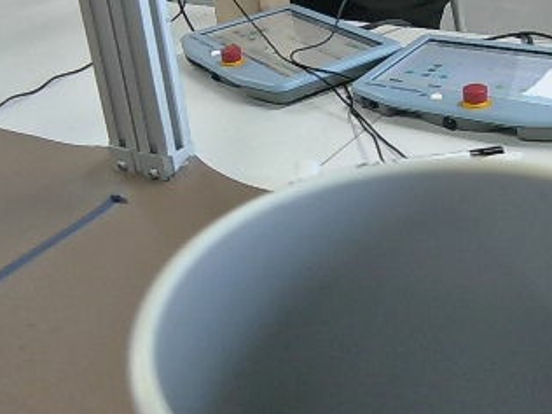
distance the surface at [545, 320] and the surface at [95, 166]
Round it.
59 cm.
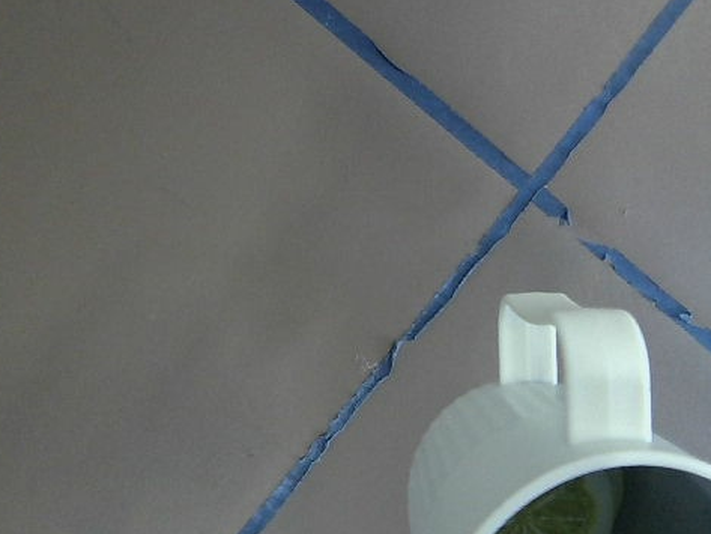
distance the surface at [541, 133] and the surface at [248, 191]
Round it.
15 cm.
